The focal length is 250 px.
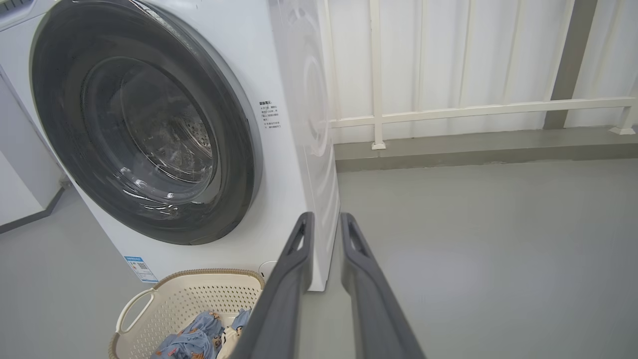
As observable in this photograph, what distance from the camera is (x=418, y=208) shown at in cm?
88.3

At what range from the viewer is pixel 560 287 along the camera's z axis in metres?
0.529

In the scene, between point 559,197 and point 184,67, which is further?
point 559,197

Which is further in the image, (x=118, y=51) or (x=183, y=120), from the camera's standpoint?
(x=183, y=120)

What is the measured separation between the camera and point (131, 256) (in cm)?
67.2

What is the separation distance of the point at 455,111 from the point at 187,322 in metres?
1.247

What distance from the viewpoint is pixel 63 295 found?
0.759 metres

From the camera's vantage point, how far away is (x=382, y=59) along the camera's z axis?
1088 mm

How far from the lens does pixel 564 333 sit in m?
0.445

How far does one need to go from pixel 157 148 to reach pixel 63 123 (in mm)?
174

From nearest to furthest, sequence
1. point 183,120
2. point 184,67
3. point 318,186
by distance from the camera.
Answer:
point 184,67, point 183,120, point 318,186

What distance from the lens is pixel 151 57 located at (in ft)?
1.238

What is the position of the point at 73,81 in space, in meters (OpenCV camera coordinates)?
(-0.447, -0.180, 0.434)

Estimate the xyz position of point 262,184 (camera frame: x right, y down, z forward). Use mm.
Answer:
(-103, 10, 479)

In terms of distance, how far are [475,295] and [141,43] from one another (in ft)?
2.653

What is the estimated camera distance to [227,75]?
0.374m

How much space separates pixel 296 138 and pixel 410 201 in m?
0.648

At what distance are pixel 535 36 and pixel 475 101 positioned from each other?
0.312 meters

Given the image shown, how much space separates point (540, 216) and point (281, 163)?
826 millimetres

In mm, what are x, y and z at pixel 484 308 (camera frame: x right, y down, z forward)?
(365, 280, 522)

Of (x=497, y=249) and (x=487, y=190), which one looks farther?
(x=487, y=190)

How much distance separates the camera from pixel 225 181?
45.9 centimetres

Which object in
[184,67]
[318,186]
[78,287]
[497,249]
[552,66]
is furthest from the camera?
[552,66]
